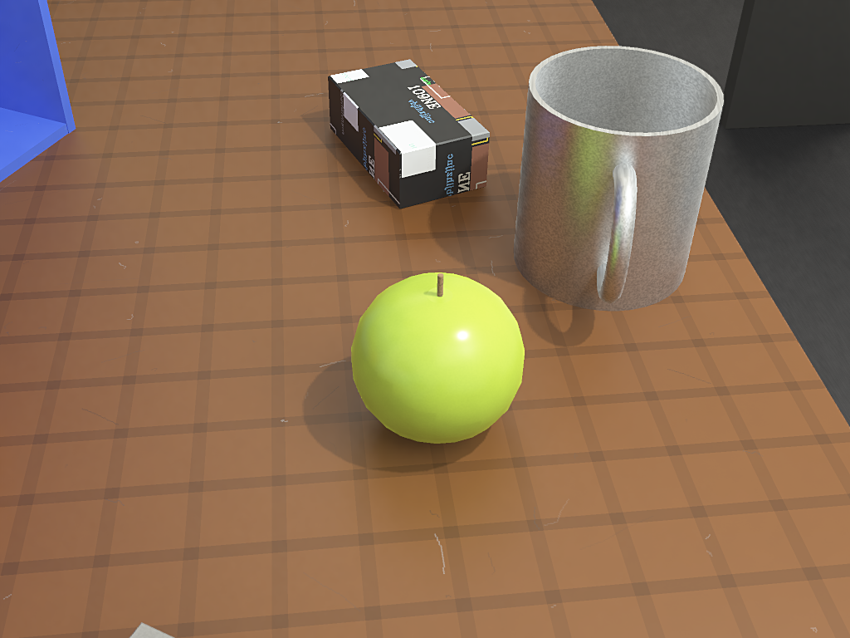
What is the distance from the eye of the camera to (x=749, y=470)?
432 millimetres

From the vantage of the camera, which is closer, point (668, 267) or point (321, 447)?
point (321, 447)

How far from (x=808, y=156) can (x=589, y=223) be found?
195.5 cm

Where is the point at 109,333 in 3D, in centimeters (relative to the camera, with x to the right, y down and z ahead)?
(-15.3, 0.7, 49.2)

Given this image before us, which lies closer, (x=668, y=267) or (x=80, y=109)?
(x=668, y=267)

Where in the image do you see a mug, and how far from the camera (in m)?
(607, 164), 0.460 m

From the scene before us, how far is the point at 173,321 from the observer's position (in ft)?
1.640

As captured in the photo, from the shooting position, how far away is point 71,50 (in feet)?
2.390

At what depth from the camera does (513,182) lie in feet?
1.980

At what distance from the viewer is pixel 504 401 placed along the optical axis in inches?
16.33

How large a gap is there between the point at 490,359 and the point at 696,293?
170mm

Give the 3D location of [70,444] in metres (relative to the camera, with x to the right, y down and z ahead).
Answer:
(-0.152, 0.054, 0.436)

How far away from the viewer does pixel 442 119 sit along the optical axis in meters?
0.585

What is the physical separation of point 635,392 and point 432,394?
4.57 inches

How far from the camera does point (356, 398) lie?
461 mm

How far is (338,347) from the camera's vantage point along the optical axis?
48.7cm

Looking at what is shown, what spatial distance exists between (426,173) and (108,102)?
0.239 m
